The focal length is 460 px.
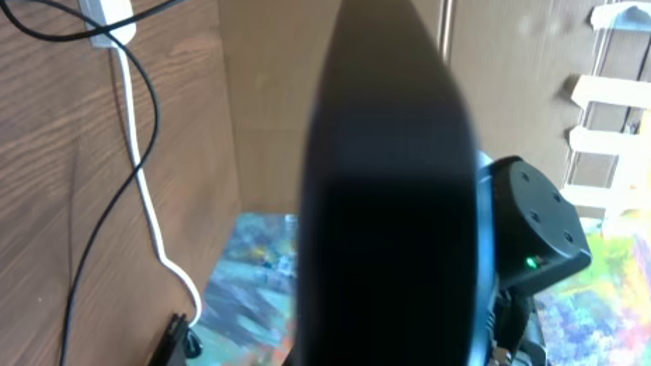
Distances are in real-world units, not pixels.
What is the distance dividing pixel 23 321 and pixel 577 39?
3.156 feet

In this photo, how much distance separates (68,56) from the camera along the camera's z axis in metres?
0.447

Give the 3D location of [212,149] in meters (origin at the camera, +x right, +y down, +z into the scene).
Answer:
(-0.212, -0.064, 0.872)

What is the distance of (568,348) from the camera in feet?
4.112

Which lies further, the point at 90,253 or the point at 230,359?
the point at 230,359

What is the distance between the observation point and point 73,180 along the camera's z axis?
0.462 metres

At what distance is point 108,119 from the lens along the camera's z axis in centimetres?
52.2

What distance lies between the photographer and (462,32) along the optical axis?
0.870 m

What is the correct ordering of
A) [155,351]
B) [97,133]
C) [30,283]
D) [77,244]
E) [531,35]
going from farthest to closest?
[531,35]
[155,351]
[97,133]
[77,244]
[30,283]

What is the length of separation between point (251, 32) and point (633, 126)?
2.676ft

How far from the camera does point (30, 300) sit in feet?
1.332

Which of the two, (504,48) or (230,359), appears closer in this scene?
(504,48)

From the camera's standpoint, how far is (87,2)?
1.514ft

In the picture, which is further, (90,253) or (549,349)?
(549,349)

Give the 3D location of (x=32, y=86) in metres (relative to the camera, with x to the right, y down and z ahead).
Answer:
(-0.253, -0.084, 0.402)

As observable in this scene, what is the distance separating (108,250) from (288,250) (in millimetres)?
656

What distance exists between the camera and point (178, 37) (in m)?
0.705

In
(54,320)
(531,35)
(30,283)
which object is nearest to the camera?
(30,283)

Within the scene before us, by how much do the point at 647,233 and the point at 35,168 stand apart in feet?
3.995

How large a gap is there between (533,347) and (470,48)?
712 mm

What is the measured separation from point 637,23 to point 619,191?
1.232 feet

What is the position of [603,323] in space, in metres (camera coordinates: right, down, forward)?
(0.756, 0.380, 1.199)

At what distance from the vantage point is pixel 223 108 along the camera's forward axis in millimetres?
932
